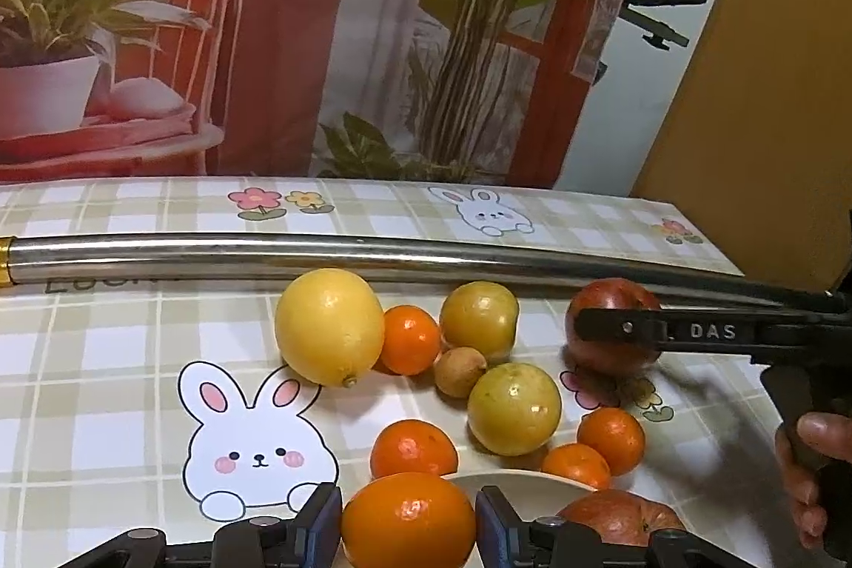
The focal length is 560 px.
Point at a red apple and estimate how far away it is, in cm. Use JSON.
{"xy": [620, 520], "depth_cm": 18.6}
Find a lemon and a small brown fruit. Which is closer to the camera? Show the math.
Lemon: at (329, 326), depth ≈ 25.4 cm
Small brown fruit: at (459, 372), depth ≈ 28.2 cm
Comparison: 25.4 < 28.2
Answer: lemon
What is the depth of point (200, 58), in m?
0.491
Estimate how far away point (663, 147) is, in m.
0.620
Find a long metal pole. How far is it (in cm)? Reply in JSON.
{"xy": [269, 250], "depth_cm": 31.4}
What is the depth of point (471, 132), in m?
0.679
